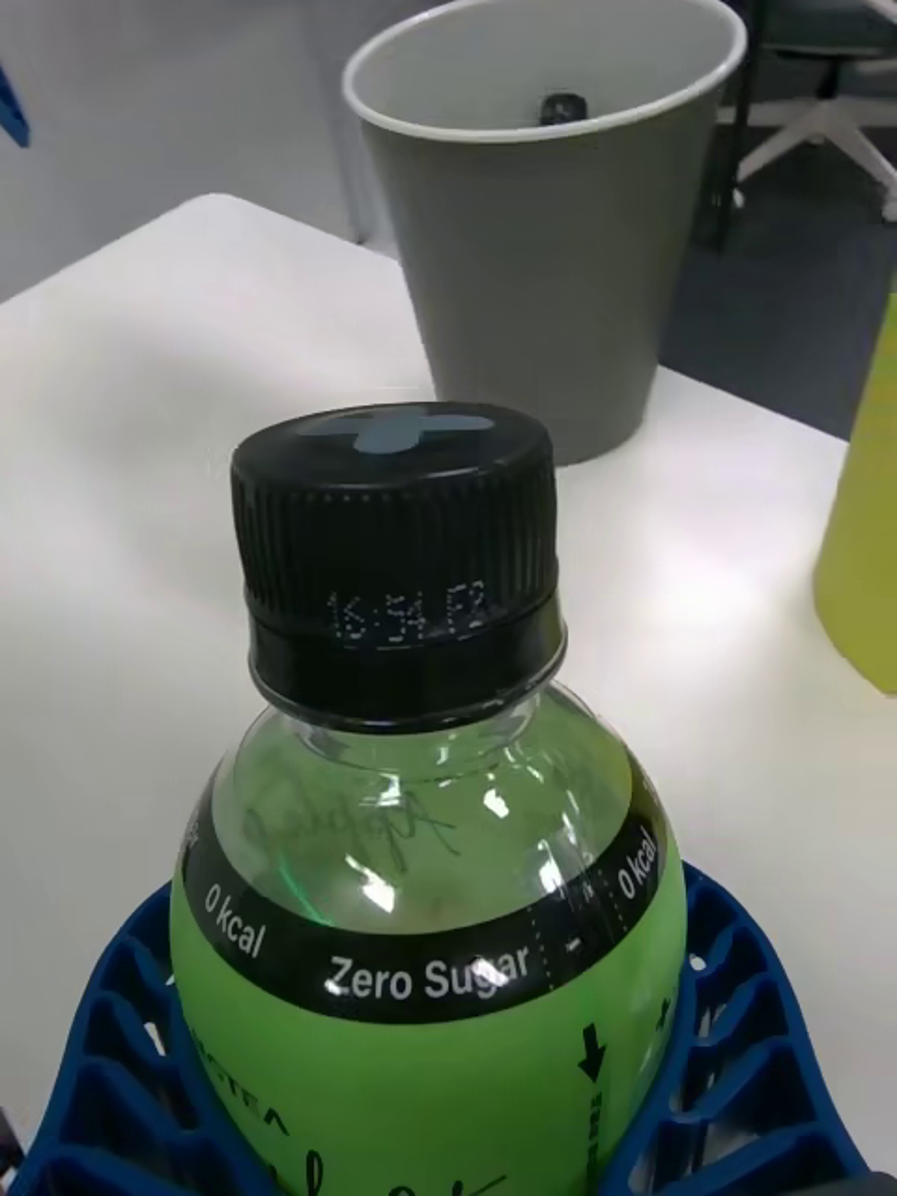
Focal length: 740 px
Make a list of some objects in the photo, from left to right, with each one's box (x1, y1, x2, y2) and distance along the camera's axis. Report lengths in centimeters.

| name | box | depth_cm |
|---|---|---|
| gray bucket | [344, 0, 746, 463] | 33.3 |
| small black object | [538, 92, 589, 127] | 45.8 |

